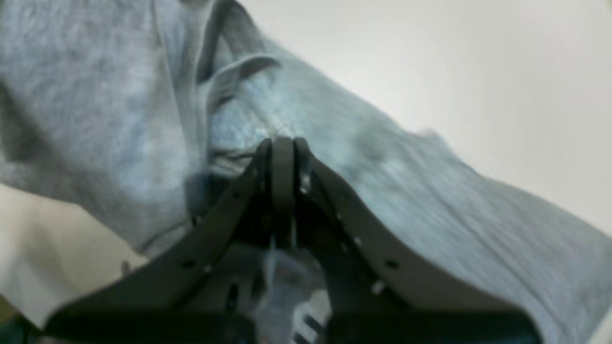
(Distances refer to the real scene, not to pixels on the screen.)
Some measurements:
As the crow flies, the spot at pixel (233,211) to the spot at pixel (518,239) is 7.9 inches.
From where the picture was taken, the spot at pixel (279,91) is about 6.5 inches away.
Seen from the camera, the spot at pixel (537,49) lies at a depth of 7.1 inches.
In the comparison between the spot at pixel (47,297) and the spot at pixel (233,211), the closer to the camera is the spot at pixel (233,211).
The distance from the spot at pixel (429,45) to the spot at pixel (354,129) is 3.1 inches.
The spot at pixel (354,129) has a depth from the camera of 6.7 inches.
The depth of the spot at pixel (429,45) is 6.9 inches.
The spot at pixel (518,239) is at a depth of 7.1 inches.
